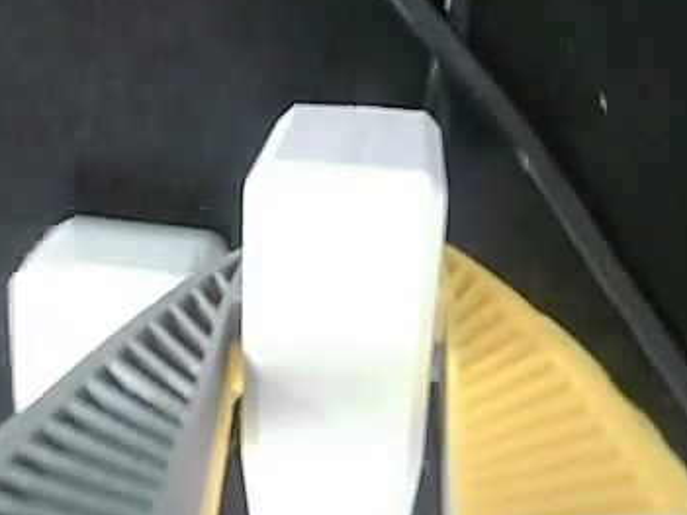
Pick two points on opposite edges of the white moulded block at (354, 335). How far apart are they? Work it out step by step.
Physical size ≈ 2.3 cm
Endpoints: (243, 335), (433, 335)
Size in pixels = 433 - 243 = 190 px
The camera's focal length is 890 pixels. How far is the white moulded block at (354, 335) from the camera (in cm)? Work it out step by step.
Distance from the camera = focal length · physical size / size in pixels = 890 · 2.3 / 190 = 10.8 cm
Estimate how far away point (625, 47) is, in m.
0.144
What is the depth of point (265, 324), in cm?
10.7
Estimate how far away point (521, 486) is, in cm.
8.6
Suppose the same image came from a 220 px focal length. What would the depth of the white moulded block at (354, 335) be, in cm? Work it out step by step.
Distance from the camera = focal length · physical size / size in pixels = 220 · 2.3 / 190 = 2.7 cm
